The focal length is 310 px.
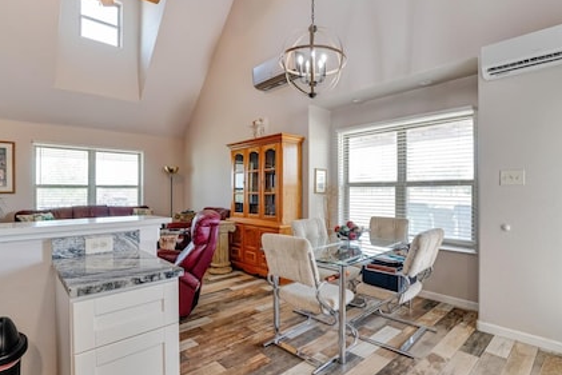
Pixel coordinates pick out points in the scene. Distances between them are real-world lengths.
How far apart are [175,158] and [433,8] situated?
6083 millimetres

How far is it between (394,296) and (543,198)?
4.64 ft

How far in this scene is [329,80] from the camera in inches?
155

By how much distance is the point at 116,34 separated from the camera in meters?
6.04

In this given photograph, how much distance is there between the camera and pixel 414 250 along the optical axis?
7.27 feet

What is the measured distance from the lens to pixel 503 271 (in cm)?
248

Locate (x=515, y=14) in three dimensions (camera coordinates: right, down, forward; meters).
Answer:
(1.98, -1.45, 2.46)

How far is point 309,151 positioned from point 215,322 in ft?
7.99

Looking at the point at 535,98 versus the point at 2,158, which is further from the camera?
the point at 2,158

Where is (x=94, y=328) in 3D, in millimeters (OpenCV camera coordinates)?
(-720, 555, 1274)

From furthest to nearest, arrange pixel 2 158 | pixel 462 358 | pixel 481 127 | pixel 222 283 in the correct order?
pixel 2 158 → pixel 222 283 → pixel 481 127 → pixel 462 358

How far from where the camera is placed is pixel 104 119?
6.39m

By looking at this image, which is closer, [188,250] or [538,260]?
[538,260]

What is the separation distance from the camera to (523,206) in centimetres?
237

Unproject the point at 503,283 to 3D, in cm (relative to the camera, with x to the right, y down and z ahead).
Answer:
(192, 82, 248)

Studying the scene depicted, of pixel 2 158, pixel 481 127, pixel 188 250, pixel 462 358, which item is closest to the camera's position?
pixel 462 358

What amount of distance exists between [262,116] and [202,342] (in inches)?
136

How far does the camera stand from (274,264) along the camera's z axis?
239cm

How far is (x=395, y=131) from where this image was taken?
3.84 meters

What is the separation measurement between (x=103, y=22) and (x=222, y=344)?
19.7 ft

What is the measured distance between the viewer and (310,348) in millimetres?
2470

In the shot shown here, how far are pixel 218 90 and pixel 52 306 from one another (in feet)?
16.8

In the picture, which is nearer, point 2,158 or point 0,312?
point 0,312
